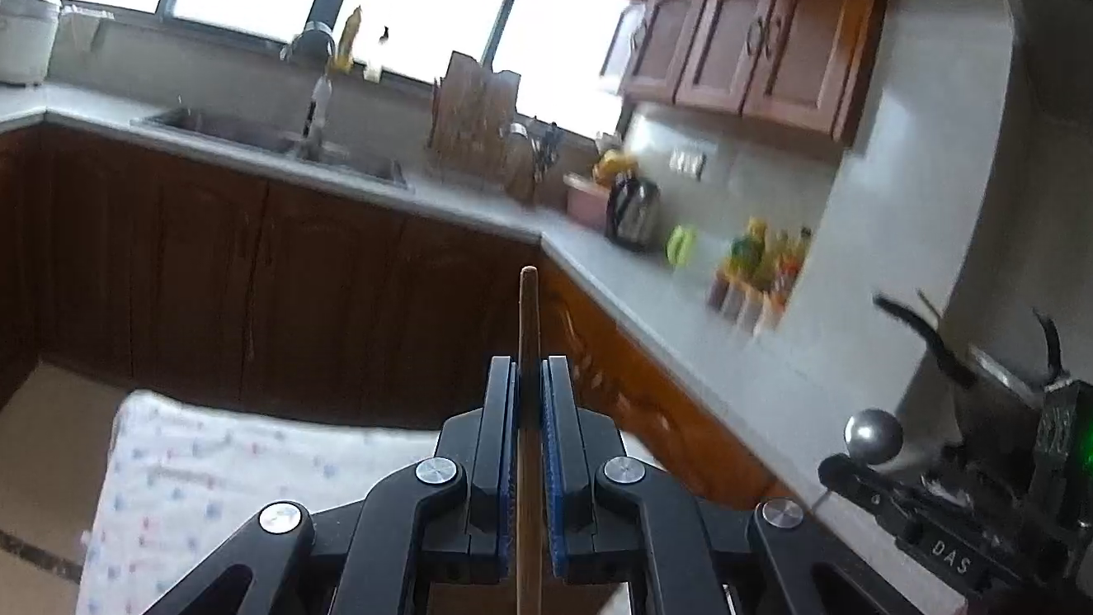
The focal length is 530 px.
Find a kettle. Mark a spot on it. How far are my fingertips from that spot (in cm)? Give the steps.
Where the fingertips would meet: at (523, 382), depth: about 13.1 cm
Kettle: at (633, 196), depth: about 152.6 cm
Forward = object depth - fingertip depth = 152.6 - 13.1 = 139.5 cm
Right of the fingertips: about 32.5 cm
Down from the fingertips: about -17.9 cm
Distance = sqrt(forward^2 + right^2 + down^2) = sqrt(139.5^2 + 32.5^2 + (-17.9)^2) = 144.3 cm
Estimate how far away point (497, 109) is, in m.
1.57
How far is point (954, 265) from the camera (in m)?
0.66
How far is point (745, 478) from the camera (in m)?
0.64
